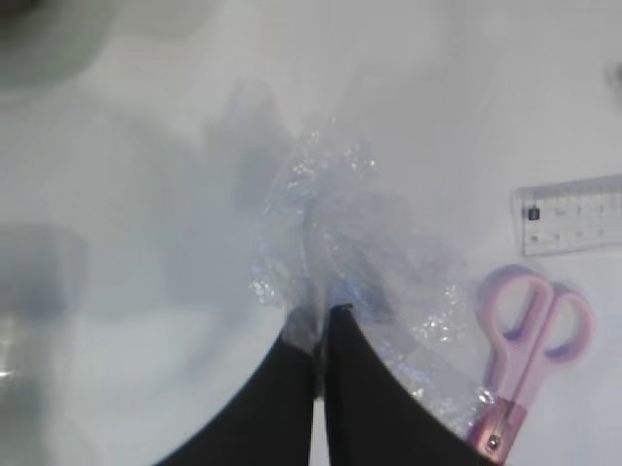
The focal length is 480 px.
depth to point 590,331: 0.197 metres
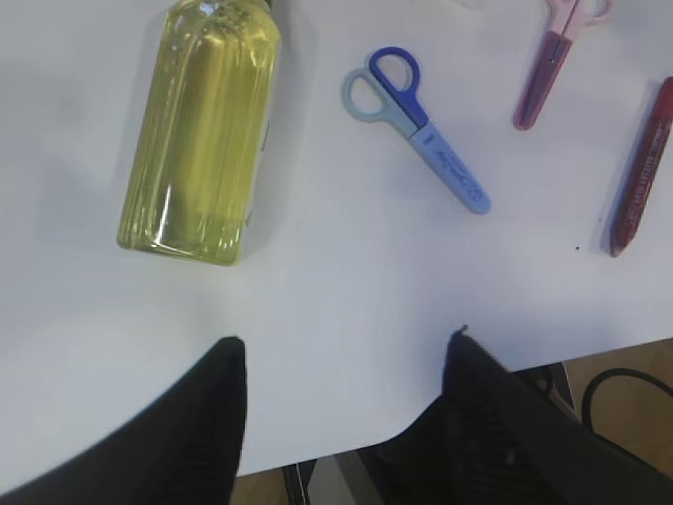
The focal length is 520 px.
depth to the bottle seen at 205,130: 0.257 metres
